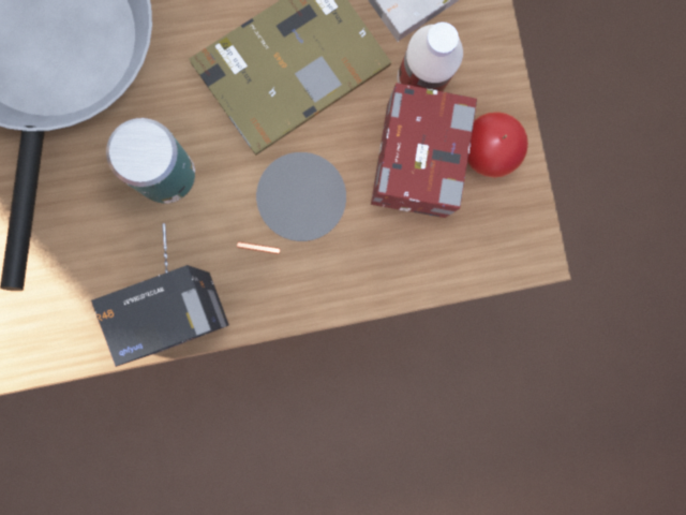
depth at the book seen at 288,67 (inches): 31.9
the spot at pixel 426,443 observed depth (inches): 66.3
the spot at pixel 3,97 depth value (inches): 31.5
the book seen at 288,67 to the can seen at 150,160 straight line (inches): 8.4
the box seen at 159,313 ↔ the spot at pixel 36,156 distance (inches): 9.7
camera depth of the box seen at 159,313 (inches): 25.4
